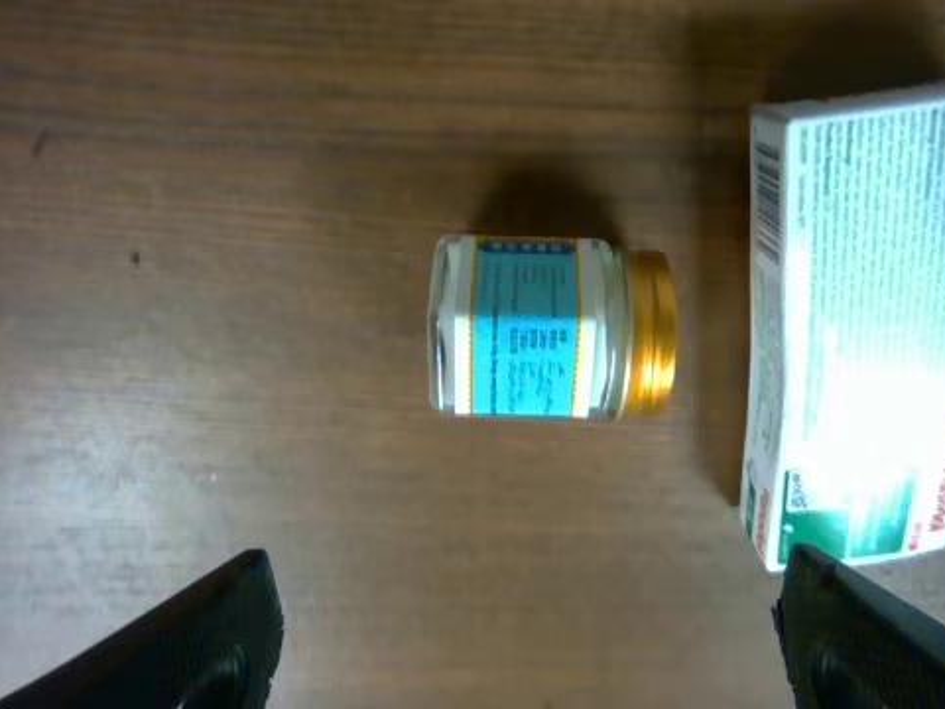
the jar how wide
1: 14.6 cm 2: 3.1 cm 3: 8.7 cm 4: 5.2 cm
Answer: 4
From this vantage point, how far off is the jar?
1: 12.8 cm 2: 37.9 cm 3: 26.4 cm 4: 18.4 cm
Answer: 1
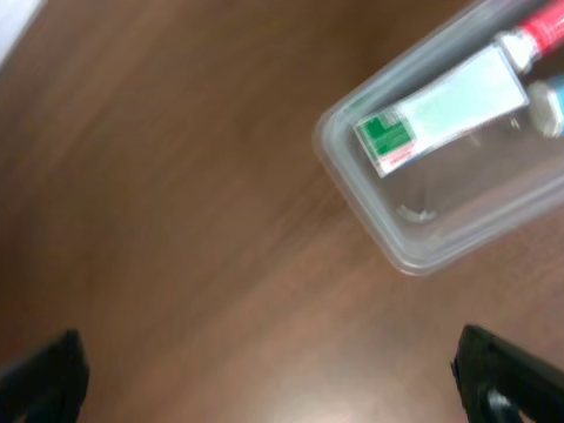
From this vantage point, how far off is the white cap located at [517, 45]?
1: 28.8 cm 2: 68.1 cm 3: 44.3 cm
Answer: 1
